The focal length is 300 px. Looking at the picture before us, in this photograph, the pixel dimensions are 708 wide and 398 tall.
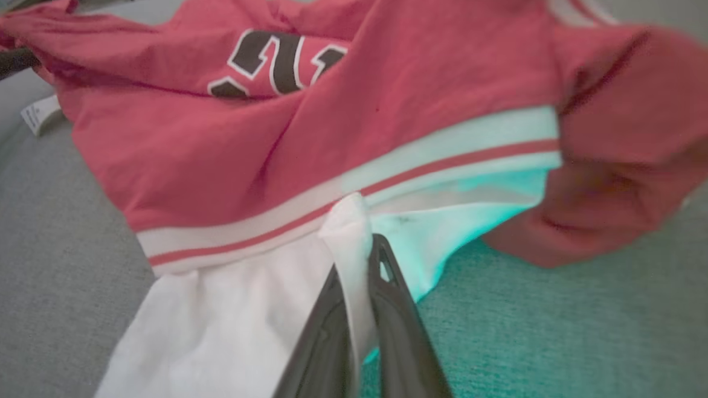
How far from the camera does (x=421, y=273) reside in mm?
110

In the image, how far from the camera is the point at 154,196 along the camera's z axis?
4.57 inches

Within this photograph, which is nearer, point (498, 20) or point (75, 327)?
point (498, 20)

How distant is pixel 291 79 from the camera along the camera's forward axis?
0.516 ft

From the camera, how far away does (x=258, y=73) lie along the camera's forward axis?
6.54 inches

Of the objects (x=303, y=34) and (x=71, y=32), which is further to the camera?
(x=71, y=32)

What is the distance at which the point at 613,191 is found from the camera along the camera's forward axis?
0.08 metres

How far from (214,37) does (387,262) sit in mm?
170

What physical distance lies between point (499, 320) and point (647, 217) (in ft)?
0.18

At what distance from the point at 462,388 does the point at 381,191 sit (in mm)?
75

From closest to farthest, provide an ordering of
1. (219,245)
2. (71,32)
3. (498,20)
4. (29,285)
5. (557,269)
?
(498,20) → (557,269) → (219,245) → (29,285) → (71,32)

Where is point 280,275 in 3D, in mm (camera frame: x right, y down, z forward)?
(-30, 31, 121)

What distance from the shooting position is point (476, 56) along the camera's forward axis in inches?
3.50

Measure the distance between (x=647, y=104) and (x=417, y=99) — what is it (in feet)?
0.20

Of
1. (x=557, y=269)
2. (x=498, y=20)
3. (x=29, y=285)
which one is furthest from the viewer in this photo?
(x=29, y=285)

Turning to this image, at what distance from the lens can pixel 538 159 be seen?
83 millimetres

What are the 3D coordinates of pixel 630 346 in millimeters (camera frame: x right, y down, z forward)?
(94, 50, 91)

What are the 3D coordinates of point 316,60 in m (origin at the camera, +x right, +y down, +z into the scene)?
(-0.019, -0.068, 0.152)

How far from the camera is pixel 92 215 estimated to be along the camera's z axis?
16.3cm

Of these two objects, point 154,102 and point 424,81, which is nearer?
point 424,81

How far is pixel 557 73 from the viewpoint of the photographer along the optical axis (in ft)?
0.26

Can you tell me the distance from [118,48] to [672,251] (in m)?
0.30
